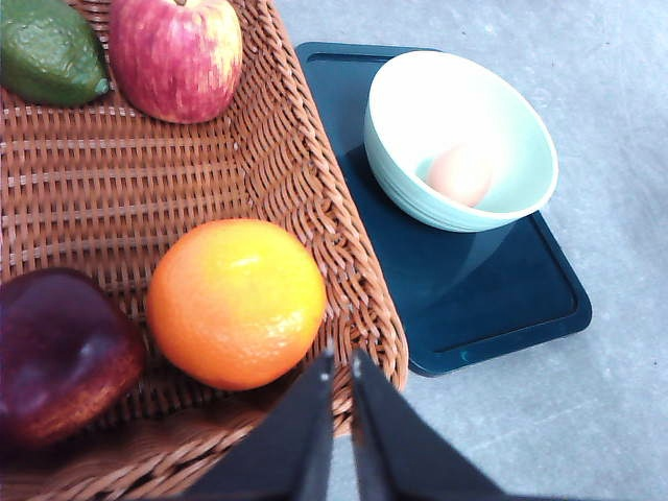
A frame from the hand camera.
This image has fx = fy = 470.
The scene depth at the spot at pixel (384, 385) is 10.4 centimeters.
From the lens, the spot at pixel (413, 459) is about 7.6 centimeters away.
The spot at pixel (519, 299) sits 33.4 centimeters from the camera.
Between the spot at pixel (51, 323) and the spot at pixel (409, 429), the object deeper in the scene is the spot at pixel (51, 323).
Measured from the camera, the spot at pixel (90, 291) is 17.6 centimeters away.
